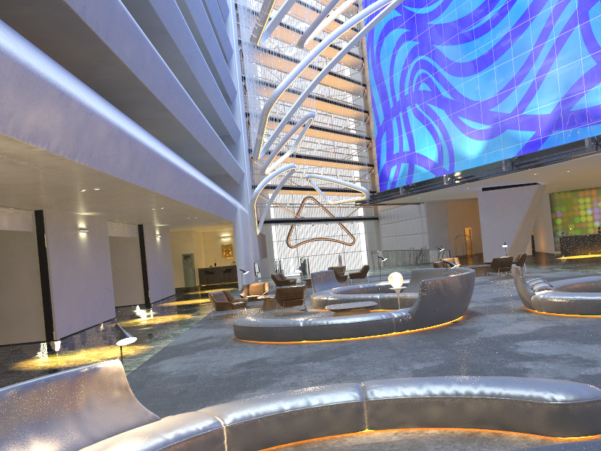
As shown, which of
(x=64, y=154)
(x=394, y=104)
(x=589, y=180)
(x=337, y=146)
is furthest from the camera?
(x=337, y=146)

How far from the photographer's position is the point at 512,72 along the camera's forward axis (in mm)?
28704

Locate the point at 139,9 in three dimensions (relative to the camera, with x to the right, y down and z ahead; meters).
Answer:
(-4.69, -6.31, 19.14)

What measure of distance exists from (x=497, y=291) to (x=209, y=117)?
20.9 meters

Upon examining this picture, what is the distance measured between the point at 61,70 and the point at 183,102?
32.4 ft

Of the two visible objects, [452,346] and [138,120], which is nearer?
[452,346]

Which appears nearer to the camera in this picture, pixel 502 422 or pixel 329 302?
pixel 502 422

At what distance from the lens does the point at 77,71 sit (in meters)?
16.4

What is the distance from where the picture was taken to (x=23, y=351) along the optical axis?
1541cm

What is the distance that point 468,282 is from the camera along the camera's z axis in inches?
518

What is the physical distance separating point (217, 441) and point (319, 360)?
4.80 metres

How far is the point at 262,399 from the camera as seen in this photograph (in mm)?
6143

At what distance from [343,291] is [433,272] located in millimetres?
4627

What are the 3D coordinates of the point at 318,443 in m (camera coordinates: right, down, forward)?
(0.17, 2.04, 5.96)

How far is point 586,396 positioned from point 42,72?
7047mm

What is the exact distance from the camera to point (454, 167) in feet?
111

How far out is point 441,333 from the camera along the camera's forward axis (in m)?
11.7

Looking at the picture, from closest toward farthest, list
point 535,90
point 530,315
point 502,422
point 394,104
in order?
point 502,422 → point 530,315 → point 535,90 → point 394,104

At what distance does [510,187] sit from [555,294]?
74.7 feet

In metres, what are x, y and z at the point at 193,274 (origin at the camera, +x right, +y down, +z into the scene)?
(-6.54, 3.02, 39.79)

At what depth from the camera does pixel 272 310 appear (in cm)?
1936

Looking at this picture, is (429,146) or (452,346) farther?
(429,146)

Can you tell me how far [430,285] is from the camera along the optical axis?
1228 cm
